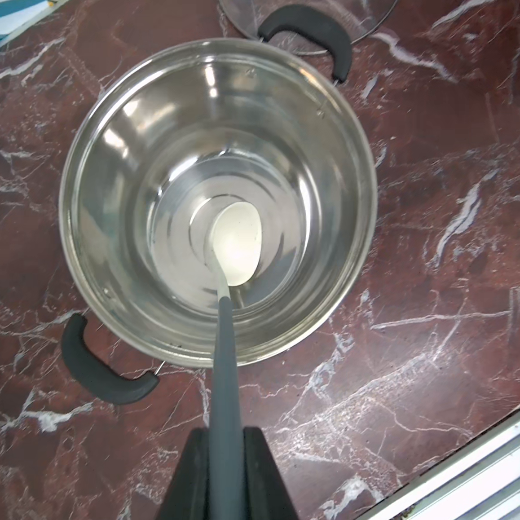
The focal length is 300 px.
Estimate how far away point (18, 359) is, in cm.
36.5
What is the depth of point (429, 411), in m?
0.319
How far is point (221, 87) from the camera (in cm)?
29.1
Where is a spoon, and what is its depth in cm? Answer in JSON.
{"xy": [232, 249], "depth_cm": 29.6}
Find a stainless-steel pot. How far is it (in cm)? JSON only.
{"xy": [223, 122], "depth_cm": 32.2}
